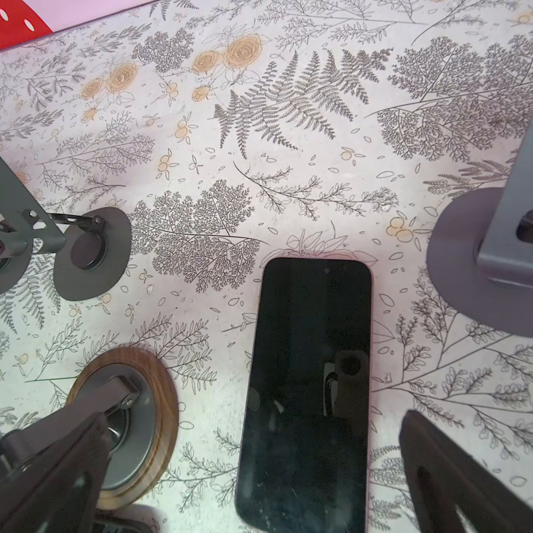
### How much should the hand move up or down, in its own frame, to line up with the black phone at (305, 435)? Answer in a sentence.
Moving 0.075 meters down aligns it.

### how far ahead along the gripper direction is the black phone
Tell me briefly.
Around 0.049 meters forward.

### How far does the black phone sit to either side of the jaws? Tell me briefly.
Looks like 0.031 meters to the right.

